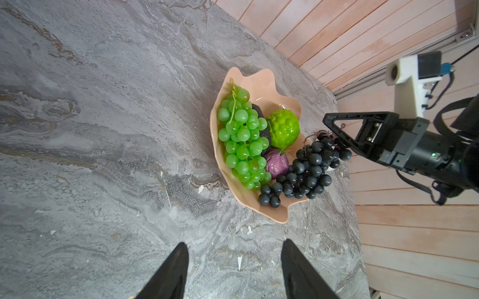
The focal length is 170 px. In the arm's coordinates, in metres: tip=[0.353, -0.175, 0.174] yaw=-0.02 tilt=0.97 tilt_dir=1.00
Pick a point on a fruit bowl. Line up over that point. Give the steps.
Fruit bowl: at (258, 83)
Where the gripper would land: (161, 227)
Gap right in the image ≈ 0.123 m
Gap up in the image ≈ 0.223 m
Image right, in the arm's axes = (cos(yaw), sin(yaw)) = (cos(-0.02), sin(-0.02)) = (1.000, -0.020)
Image up, in the arm's axes = (-sin(yaw), cos(yaw)) = (0.020, 1.000)
Move = gap right · image right + gap up · image up = 0.123 · (1.000, -0.020) + 0.223 · (0.020, 1.000) = (0.127, 0.221) m
Target = tip + move = (0.353, -0.175) + (0.127, 0.221) = (0.480, 0.046) m
Length of the move = √(0.127² + 0.221²) = 0.255 m
Lined up before moving (within 0.02 m)? 0.255 ≥ 0.02, so no
